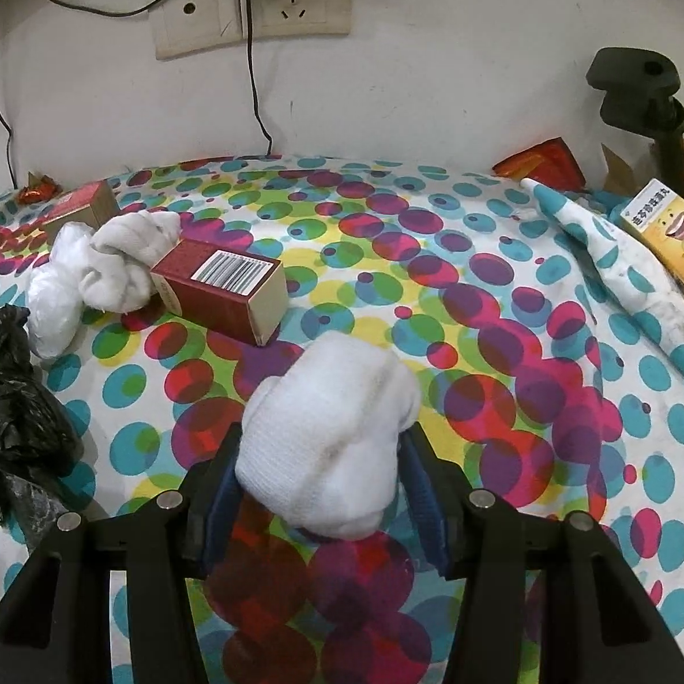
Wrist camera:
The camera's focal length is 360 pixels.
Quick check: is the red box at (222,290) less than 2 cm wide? no
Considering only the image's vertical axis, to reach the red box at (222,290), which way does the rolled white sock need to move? up
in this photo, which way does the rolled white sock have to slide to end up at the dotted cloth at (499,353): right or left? right
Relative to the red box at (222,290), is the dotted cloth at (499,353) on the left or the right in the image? right
